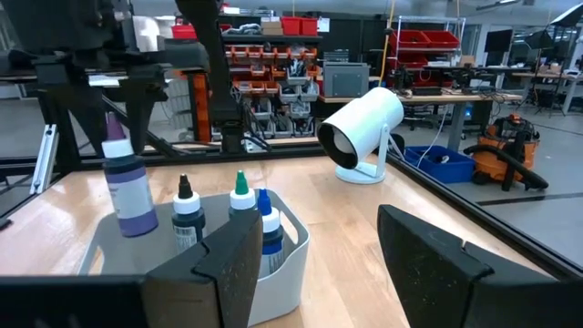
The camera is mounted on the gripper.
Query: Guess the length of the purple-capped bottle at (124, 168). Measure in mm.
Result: 124 mm
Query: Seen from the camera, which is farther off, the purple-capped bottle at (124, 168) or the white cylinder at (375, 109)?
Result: the white cylinder
